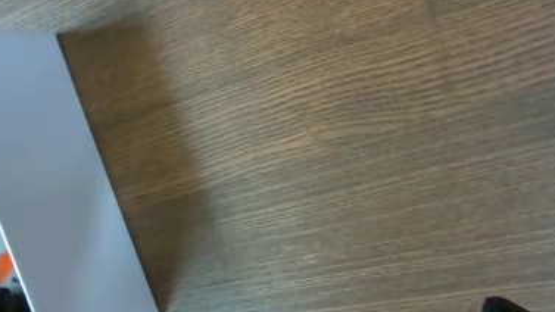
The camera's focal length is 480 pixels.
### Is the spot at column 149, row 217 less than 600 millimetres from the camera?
yes

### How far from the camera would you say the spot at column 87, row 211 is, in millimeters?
263 millimetres

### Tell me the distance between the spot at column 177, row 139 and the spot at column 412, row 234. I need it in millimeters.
142 millimetres

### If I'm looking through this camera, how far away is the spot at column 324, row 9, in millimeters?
248 millimetres

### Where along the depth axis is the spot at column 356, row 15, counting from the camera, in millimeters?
246 millimetres

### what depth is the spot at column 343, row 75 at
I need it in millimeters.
253 millimetres

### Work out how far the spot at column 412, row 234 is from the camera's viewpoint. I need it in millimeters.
261 millimetres

